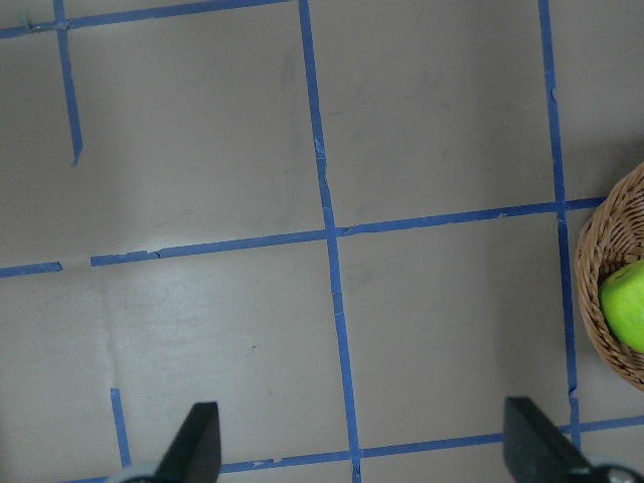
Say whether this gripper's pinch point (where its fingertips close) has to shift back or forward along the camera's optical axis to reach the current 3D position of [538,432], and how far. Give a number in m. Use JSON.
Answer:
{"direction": "back", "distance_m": 0.038}

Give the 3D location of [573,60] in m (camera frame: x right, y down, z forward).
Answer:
(0.249, -0.181, 0.466)

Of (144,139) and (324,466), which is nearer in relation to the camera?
(144,139)

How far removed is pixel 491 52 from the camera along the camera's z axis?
464 millimetres

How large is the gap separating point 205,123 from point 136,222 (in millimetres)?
124

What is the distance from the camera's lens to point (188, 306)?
0.49 m

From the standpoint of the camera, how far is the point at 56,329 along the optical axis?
48.8cm

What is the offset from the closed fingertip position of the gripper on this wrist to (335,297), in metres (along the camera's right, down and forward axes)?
(0.000, 0.000, 0.325)

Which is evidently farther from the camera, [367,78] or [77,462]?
[77,462]

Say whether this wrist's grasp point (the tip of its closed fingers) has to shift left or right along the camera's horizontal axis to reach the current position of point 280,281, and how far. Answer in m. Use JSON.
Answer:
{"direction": "left", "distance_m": 0.057}

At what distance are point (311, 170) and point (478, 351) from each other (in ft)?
0.84

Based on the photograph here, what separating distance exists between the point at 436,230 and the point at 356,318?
4.80 inches

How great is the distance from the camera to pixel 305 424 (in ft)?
1.63

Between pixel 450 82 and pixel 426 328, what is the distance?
0.826 feet

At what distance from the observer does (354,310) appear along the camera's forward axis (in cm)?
48.7

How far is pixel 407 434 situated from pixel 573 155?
33.7cm

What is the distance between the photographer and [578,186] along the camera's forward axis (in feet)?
1.56

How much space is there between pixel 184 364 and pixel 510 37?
47.0 centimetres

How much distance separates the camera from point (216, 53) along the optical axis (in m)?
0.46

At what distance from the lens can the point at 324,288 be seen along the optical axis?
484 millimetres

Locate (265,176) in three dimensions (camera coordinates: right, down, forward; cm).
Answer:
(-6.0, -6.6, 47.4)

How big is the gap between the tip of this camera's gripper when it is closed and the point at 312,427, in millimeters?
367

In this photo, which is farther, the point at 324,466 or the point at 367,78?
the point at 324,466

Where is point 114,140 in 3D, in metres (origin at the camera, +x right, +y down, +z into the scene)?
(-0.211, -0.102, 0.470)

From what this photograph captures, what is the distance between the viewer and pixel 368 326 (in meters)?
0.49
